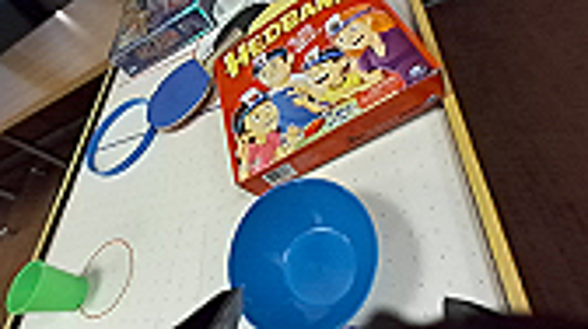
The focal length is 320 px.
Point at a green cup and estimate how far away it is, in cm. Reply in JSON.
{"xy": [47, 288], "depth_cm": 46.3}
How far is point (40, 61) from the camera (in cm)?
134.6
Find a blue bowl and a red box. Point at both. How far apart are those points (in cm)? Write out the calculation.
Blue bowl: pixel (302, 260), depth: about 36.7 cm
Red box: pixel (330, 78), depth: about 40.0 cm
Gap in the image plane: about 22.4 cm
Depth gap = 40.0 - 36.7 = 3.3 cm
Total distance = sqrt(gap in the image plane^2 + depth gap^2) = sqrt(22.4^2 + 3.3^2) = 22.6 cm
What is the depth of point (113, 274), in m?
0.509
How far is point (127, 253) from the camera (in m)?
0.517
